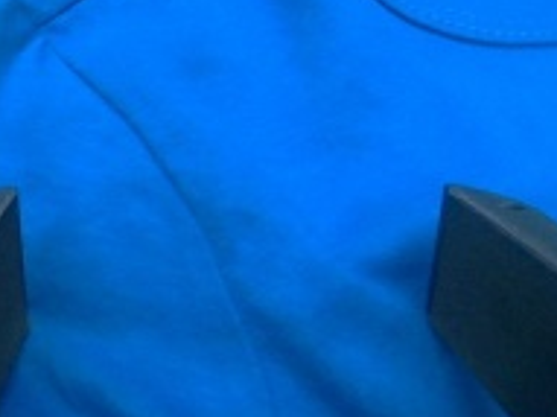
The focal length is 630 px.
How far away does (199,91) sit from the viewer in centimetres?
10.6

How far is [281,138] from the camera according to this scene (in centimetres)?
10.4

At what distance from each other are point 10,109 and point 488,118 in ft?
0.26

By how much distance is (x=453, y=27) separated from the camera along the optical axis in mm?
120

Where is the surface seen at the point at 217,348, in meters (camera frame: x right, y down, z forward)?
(-0.009, 0.020, 0.090)

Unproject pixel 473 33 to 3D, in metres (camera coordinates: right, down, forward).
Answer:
(0.034, -0.031, 0.120)

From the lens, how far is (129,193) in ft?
0.32

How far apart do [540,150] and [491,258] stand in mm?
33

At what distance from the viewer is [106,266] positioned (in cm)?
9.2

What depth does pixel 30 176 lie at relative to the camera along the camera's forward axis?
9.5 cm

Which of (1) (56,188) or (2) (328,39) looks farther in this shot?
(2) (328,39)

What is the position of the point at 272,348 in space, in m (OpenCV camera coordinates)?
(-0.001, 0.020, 0.091)

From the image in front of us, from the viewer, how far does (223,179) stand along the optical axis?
0.10m

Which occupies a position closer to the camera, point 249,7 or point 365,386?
point 365,386

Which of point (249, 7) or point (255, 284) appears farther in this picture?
point (249, 7)

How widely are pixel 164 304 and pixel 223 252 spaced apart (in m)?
0.01

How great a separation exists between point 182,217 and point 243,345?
0.02m

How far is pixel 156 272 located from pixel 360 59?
5.2 centimetres

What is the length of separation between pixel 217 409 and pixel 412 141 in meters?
0.05

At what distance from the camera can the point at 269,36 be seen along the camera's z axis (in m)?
0.12

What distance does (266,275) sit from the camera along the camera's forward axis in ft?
0.31
